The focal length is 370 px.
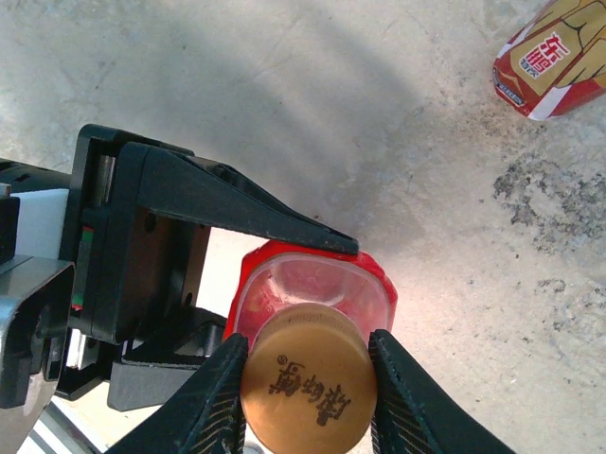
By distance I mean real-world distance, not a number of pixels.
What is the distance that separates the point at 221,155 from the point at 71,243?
0.649 feet

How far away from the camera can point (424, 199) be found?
0.971ft

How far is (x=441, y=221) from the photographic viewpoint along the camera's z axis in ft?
0.968

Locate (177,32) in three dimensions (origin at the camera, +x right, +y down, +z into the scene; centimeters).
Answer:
(-10.6, -16.2, 31.1)

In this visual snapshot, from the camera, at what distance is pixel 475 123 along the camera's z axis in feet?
0.962

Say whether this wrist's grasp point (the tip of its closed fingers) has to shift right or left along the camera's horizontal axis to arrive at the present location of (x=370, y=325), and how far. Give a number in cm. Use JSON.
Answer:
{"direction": "right", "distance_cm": 2.3}

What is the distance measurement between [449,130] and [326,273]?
0.710 ft

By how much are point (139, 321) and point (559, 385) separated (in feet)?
1.032

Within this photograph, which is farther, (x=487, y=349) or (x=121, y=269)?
(x=487, y=349)

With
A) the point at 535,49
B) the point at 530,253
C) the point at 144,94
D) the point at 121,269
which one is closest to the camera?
the point at 121,269

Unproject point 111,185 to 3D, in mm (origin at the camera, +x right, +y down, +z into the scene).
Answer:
(-65, -13, 125)

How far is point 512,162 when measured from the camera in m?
0.291

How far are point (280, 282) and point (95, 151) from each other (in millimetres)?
76

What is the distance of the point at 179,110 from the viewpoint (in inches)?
12.22

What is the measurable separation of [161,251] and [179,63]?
22.3 cm

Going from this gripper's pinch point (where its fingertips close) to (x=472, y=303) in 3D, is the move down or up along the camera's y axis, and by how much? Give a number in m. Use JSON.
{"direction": "down", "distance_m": 0.030}

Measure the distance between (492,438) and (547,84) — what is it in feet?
0.860

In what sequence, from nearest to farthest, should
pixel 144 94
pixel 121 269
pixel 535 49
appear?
1. pixel 121 269
2. pixel 535 49
3. pixel 144 94

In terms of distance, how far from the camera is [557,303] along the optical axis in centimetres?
28.8

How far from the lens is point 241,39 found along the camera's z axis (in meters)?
0.307

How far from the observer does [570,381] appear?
0.287 metres

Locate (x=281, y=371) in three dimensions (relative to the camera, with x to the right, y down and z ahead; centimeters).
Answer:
(-0.5, 3.2, 8.1)

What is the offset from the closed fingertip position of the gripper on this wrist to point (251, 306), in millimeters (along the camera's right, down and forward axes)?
(-20, -3, 37)

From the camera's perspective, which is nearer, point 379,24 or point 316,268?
point 316,268

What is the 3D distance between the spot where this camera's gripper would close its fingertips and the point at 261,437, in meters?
0.024

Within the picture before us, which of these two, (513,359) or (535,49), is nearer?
(535,49)

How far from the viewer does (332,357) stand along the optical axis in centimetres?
8.3
